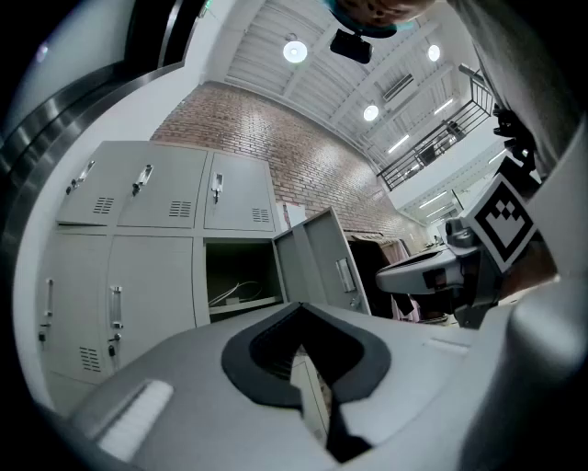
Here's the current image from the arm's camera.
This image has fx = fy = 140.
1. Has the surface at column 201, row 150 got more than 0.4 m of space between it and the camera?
yes
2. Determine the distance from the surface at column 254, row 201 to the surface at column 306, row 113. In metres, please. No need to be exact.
4.2
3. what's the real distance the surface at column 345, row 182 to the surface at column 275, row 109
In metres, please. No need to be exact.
2.3
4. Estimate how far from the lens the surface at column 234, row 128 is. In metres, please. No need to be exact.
1.4
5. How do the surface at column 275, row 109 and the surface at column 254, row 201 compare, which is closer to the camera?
surface at column 254, row 201
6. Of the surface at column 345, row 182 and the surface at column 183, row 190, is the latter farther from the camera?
no
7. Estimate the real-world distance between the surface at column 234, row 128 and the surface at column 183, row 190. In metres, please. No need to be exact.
1.5
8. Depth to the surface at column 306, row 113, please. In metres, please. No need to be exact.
3.2
